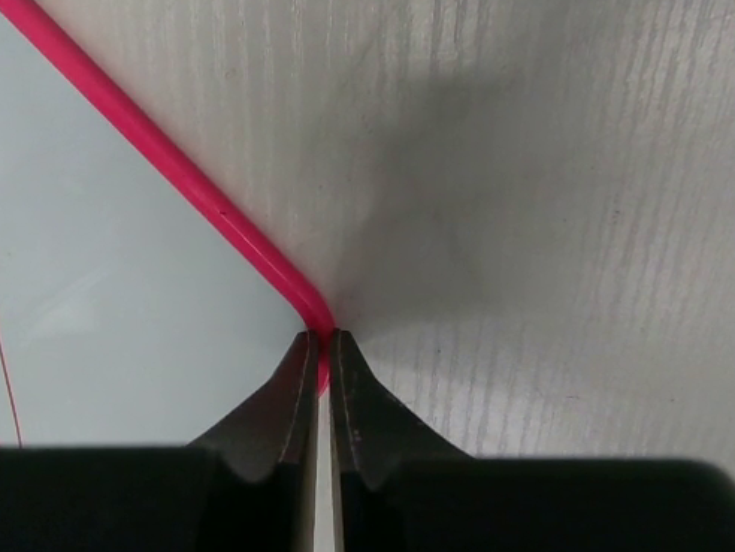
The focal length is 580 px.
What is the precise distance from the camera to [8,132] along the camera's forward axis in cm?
14.8

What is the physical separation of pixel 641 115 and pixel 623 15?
18mm

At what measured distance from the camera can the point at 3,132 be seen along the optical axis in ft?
0.486

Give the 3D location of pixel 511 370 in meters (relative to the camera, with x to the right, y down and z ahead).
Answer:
(0.034, 0.023, 0.142)

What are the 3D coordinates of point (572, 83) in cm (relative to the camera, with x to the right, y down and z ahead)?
(3.9, -3.6, 11.3)

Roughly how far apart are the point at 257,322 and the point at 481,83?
0.081 meters

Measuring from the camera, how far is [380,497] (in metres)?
0.041

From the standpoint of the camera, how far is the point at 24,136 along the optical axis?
0.147m

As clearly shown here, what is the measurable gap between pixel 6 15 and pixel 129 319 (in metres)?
0.083

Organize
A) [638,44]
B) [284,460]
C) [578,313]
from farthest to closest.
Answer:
1. [578,313]
2. [638,44]
3. [284,460]

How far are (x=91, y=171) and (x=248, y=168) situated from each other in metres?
0.045

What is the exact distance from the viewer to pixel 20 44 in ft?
0.447

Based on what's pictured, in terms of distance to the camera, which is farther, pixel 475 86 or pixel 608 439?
pixel 608 439

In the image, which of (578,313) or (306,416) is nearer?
(306,416)

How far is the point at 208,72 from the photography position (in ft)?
0.421

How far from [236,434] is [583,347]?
86mm

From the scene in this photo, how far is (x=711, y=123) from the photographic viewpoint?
0.364 feet

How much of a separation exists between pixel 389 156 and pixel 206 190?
0.046 meters

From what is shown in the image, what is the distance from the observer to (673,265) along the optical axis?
4.84 inches

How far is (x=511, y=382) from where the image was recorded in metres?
0.144

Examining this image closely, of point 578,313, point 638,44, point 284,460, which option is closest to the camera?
point 284,460

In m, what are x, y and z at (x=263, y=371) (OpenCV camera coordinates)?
(-0.029, 0.027, 0.160)
